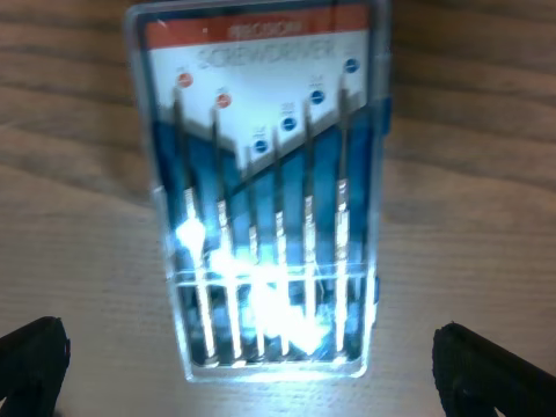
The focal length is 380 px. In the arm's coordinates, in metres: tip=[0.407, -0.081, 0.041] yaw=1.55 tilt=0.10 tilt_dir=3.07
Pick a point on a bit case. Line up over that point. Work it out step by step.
Bit case: at (261, 73)
Going straight down, the gripper lands at: (248, 263)
Gap right in the picture ~ 0.004 m
Gap up in the picture ~ 0.063 m
Picture right, in the arm's axes = (cos(yaw), sin(yaw)) = (cos(1.55), sin(1.55)) = (0.021, 1.000)
Picture up, in the arm's axes = (-sin(yaw), cos(yaw)) = (-1.000, 0.021)
Move = gap right * picture right + gap up * picture up = 0.004 * (0.021, 1.000) + 0.063 * (-1.000, 0.021) = (-0.063, 0.005) m
Goal = tip + move = (0.407, -0.081) + (-0.063, 0.005) = (0.344, -0.076) m
Length of the move = sqrt((-0.063)**2 + 0.005**2) = 0.063 m
Lined up to begin with (within 0.02 m)? 0.063 >= 0.02, so no
